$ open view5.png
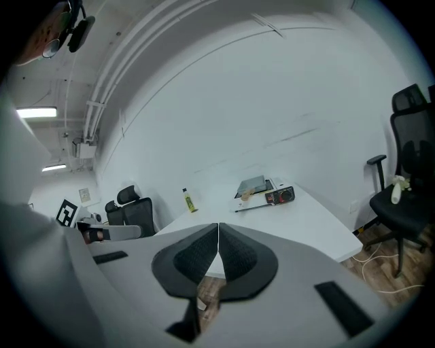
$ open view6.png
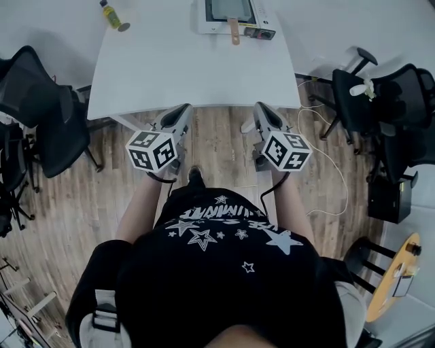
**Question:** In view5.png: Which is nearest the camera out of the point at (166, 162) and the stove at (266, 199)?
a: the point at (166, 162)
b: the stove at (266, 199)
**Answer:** b

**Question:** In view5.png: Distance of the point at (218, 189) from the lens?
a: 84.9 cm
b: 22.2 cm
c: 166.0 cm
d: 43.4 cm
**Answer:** a

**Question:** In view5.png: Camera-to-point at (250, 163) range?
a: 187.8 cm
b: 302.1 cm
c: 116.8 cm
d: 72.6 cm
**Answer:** d

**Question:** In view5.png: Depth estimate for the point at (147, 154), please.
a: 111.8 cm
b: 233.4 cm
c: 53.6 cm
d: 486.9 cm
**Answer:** a

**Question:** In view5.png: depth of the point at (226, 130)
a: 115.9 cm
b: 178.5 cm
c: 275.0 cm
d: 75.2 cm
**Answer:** d

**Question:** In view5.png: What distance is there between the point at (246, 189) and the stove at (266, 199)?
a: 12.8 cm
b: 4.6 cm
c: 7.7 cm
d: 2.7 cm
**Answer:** a

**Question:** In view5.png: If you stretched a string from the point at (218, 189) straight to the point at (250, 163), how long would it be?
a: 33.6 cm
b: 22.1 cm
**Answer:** a

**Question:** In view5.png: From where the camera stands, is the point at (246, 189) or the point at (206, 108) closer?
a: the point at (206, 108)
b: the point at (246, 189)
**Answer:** b

